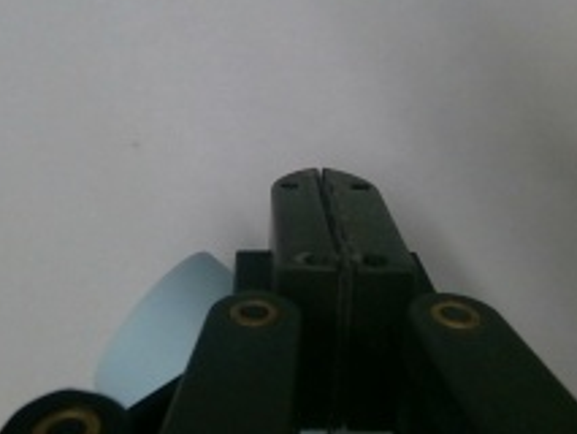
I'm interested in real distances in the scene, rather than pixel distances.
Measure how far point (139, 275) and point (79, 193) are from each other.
about 2.4 cm
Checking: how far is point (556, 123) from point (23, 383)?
about 12.6 cm
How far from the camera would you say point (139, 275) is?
about 12.6 cm
